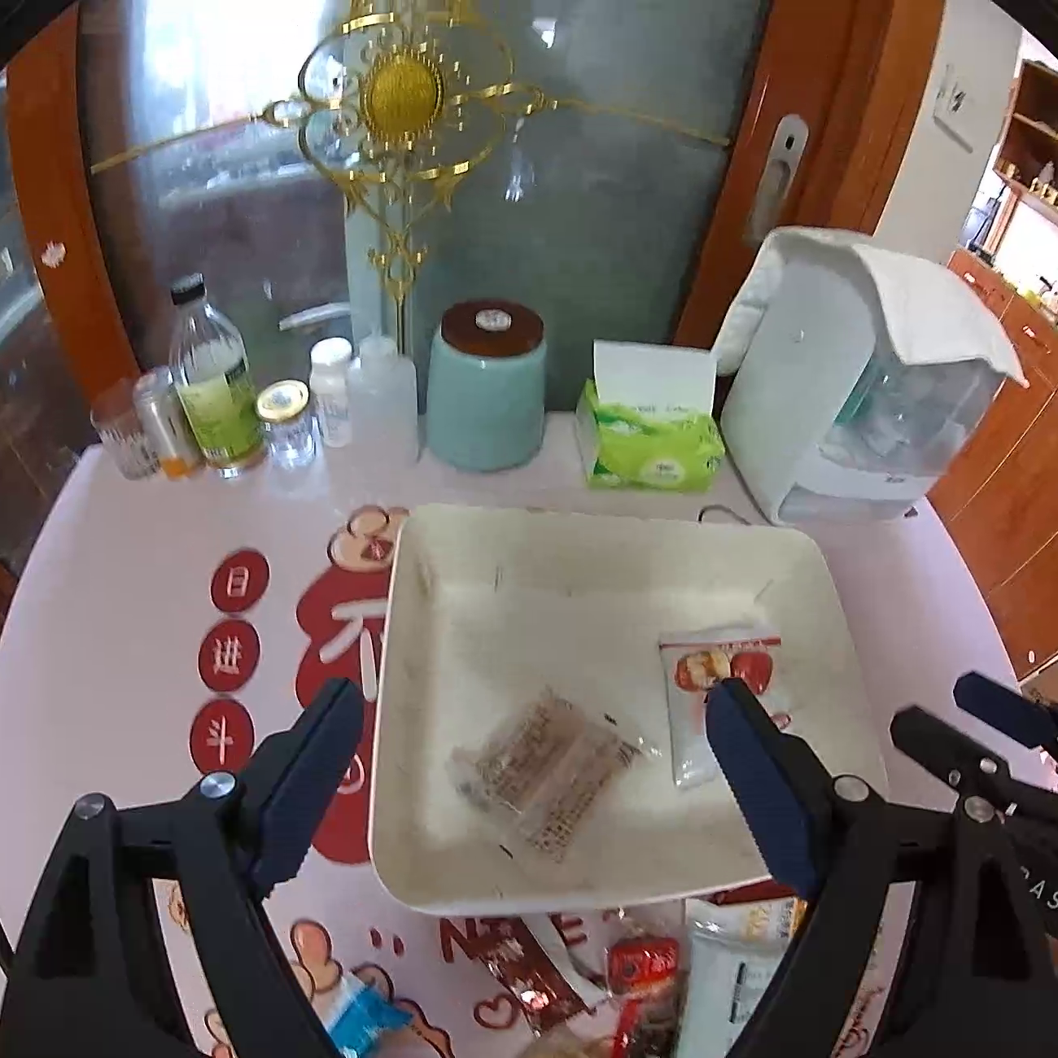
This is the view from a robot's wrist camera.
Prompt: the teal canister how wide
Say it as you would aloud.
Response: Ten centimetres.

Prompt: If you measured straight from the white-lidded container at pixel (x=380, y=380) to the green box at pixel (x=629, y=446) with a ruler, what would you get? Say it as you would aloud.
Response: Twenty-two centimetres.

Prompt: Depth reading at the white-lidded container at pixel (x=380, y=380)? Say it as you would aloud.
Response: Thirty-eight centimetres.

